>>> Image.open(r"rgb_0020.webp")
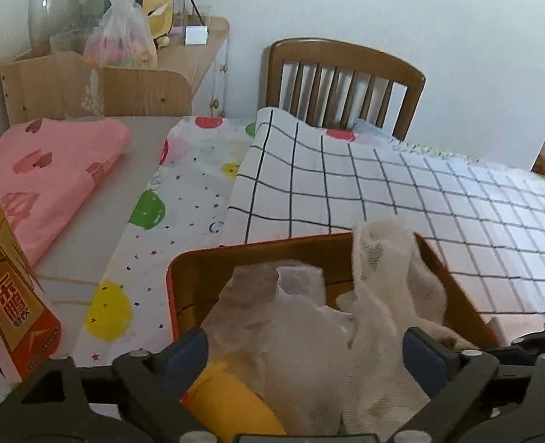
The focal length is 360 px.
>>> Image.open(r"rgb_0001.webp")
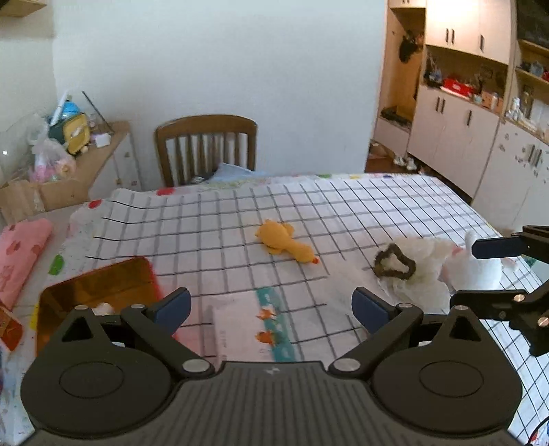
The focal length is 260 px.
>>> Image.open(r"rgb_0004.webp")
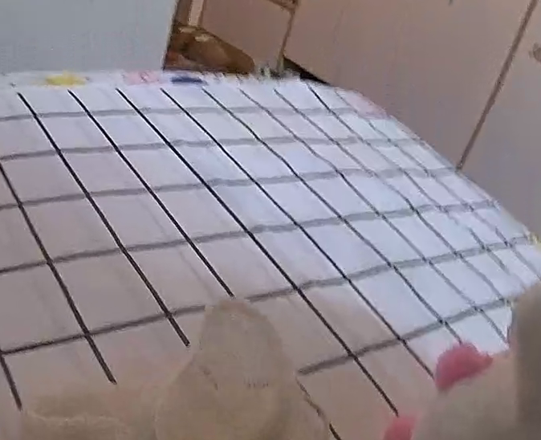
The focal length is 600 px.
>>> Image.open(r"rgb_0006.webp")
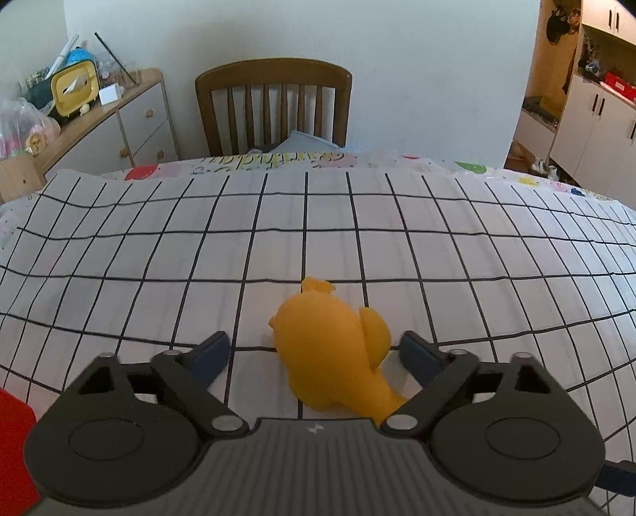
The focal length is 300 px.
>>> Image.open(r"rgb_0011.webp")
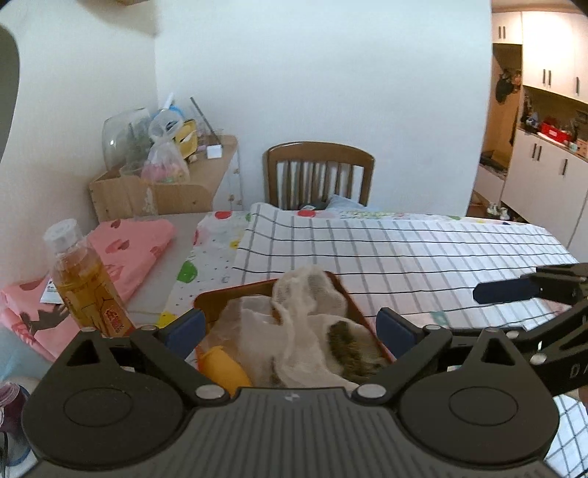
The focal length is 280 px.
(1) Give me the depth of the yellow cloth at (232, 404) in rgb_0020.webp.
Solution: 0.160 m
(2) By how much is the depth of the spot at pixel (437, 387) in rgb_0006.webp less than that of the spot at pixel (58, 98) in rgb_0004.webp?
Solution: 0.336 m
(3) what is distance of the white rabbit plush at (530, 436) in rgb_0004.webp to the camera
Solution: 0.175 m
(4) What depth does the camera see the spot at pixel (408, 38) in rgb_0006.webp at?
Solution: 0.691 m
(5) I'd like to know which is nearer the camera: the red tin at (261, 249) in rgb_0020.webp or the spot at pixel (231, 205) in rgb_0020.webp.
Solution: the red tin at (261, 249) in rgb_0020.webp
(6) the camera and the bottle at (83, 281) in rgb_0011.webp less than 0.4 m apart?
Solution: yes
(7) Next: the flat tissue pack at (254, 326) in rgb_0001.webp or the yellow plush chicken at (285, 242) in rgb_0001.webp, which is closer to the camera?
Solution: the flat tissue pack
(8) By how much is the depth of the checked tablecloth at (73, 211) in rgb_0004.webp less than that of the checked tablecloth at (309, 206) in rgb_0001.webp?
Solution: 0.226 m
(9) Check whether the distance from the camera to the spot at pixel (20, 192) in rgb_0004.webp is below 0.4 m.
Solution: yes
